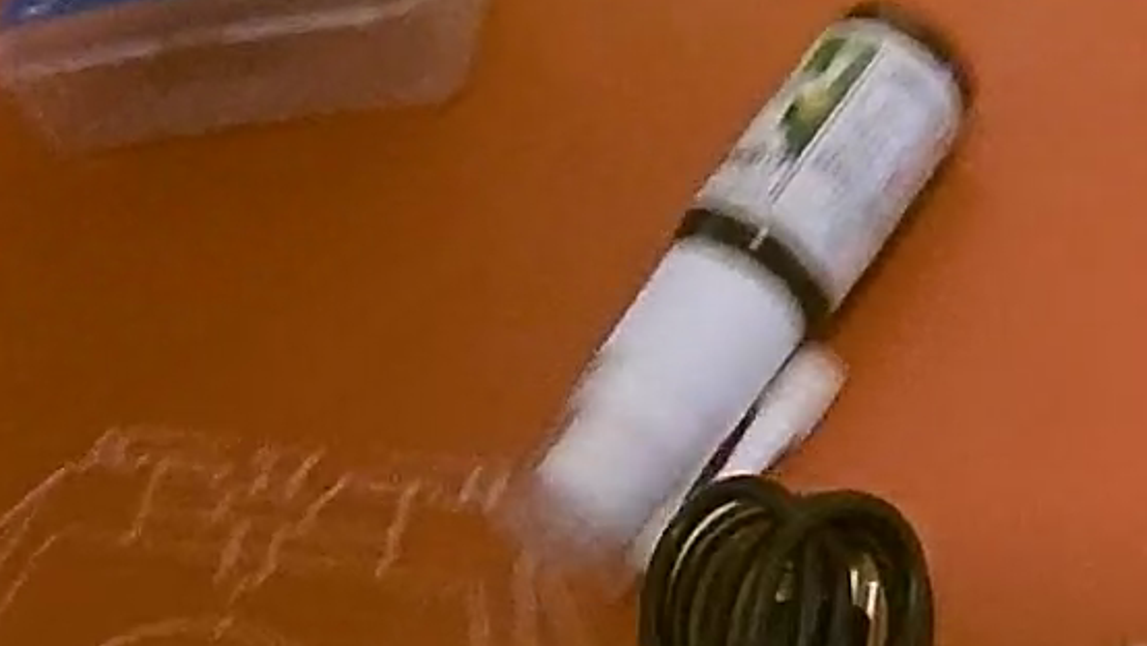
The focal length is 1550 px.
> Would a finger opening of 1 cm be too small for the small bottle? (Y/N)
Y
> Which way sideways should the small bottle move so that it sits halfway across the photo horizontally?
left
